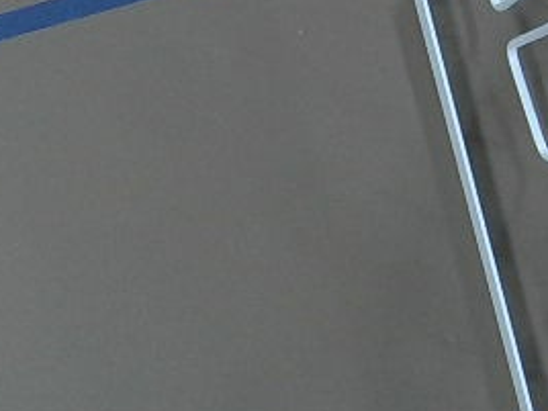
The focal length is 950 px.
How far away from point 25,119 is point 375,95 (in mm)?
135

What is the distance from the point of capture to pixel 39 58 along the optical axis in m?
0.36

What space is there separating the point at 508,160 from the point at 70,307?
0.17 meters

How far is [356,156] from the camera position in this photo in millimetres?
363

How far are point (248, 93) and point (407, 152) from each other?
0.213 feet

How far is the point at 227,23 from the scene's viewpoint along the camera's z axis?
1.188ft

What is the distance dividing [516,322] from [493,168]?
5.8 cm

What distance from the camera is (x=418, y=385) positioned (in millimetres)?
366

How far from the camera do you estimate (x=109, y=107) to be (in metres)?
0.36

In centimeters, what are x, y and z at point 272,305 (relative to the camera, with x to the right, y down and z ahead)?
(-0.1, 3.8, 36.5)

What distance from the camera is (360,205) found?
0.36 m

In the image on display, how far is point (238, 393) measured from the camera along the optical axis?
0.37m

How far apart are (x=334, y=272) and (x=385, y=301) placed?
0.02 meters

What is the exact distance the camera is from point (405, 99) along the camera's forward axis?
362mm

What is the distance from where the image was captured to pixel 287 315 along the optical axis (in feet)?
1.20

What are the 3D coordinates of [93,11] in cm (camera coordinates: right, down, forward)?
(-7.0, -7.6, 36.2)

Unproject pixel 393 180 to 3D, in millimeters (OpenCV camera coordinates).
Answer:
(45, -10, 363)

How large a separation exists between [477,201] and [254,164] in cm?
8.5
